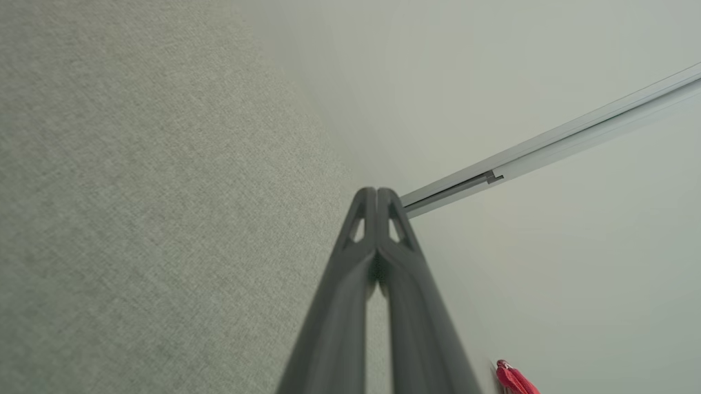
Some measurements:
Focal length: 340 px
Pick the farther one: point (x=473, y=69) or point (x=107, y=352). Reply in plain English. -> Between point (x=473, y=69) and point (x=107, y=352), the object deeper in the scene is point (x=473, y=69).
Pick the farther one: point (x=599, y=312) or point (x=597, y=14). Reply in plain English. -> Between point (x=599, y=312) and point (x=597, y=14), the object deeper in the scene is point (x=599, y=312).
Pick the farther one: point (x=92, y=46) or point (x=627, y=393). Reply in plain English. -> Between point (x=92, y=46) and point (x=627, y=393), the object deeper in the scene is point (x=627, y=393).
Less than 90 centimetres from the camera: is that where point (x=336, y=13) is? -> yes
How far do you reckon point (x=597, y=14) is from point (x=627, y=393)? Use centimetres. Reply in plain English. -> The real-world distance between point (x=597, y=14) and point (x=627, y=393) is approximately 106.6 centimetres.
